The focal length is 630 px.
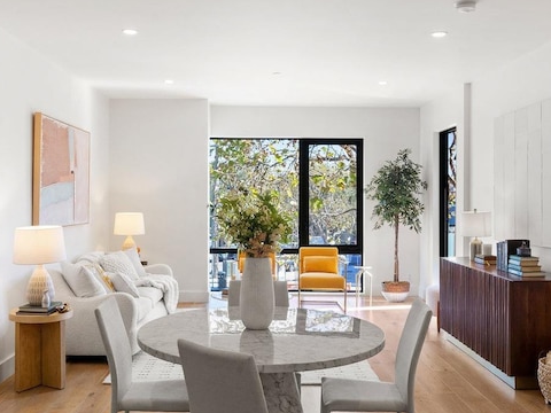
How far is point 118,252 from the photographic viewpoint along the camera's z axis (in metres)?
6.61

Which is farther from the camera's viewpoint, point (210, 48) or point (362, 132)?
point (362, 132)

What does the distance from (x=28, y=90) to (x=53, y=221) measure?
1.22 metres

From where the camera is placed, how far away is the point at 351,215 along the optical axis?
9.04 metres

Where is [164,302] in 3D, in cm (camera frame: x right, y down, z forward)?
(-114, 98, 649)

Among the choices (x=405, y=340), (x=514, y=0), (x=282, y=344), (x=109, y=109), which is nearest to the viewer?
(x=282, y=344)

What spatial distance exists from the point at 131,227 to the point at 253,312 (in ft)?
15.6

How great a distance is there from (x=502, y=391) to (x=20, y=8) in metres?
4.25

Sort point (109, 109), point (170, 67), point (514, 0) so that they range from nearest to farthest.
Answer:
point (514, 0) < point (170, 67) < point (109, 109)

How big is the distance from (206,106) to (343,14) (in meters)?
4.08

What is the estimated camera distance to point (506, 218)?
5.80 meters

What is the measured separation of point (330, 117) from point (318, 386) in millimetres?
4949

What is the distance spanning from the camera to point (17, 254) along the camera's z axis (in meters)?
4.45

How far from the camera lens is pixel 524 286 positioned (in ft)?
15.0

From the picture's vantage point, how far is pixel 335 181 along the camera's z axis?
29.6ft

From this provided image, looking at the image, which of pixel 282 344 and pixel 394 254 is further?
pixel 394 254

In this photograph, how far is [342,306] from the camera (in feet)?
26.5

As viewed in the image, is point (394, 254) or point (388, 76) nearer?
point (388, 76)

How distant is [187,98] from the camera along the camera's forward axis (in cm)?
801

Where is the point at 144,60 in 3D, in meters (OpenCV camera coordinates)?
(-1.20, -1.33, 5.73)

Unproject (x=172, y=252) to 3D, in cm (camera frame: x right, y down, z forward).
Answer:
(-132, 60, 810)

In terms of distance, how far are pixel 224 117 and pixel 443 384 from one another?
5.15 metres

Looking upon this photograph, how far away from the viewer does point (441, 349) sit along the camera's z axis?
5.88m
